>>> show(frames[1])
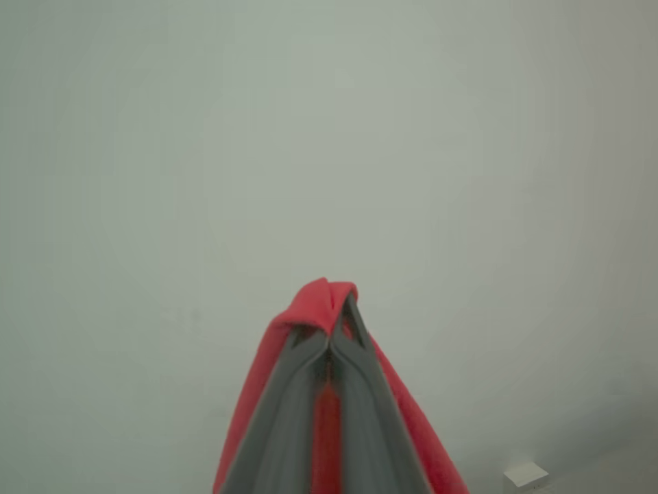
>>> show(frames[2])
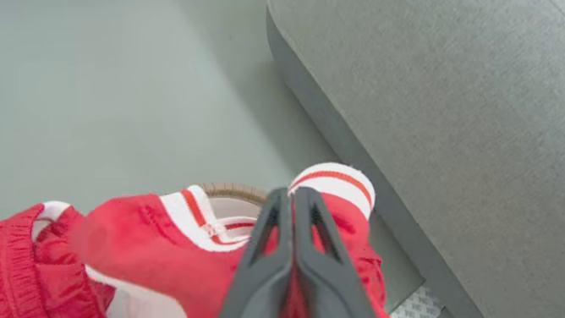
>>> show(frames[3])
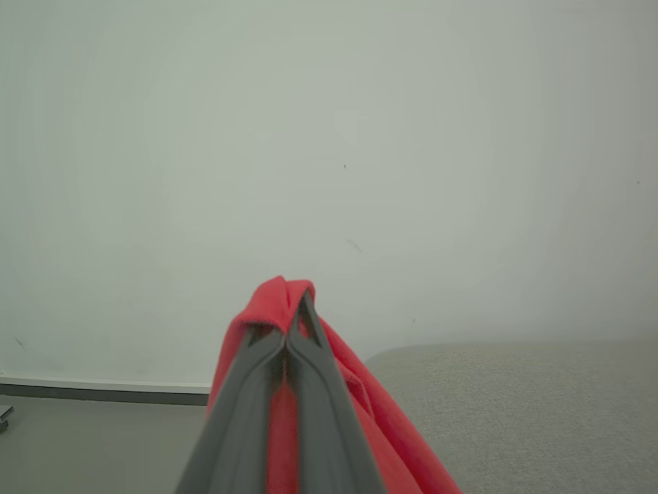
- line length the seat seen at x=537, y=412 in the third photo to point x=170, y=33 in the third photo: 78.1 centimetres
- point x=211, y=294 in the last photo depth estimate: 73.4 centimetres
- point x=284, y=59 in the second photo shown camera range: 49.3 centimetres
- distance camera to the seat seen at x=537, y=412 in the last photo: 34.4 centimetres
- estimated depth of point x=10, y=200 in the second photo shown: 40.4 centimetres
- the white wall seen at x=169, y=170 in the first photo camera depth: 44.6 centimetres
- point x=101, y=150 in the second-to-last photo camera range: 47.3 centimetres
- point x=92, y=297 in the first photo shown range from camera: 44.3 centimetres
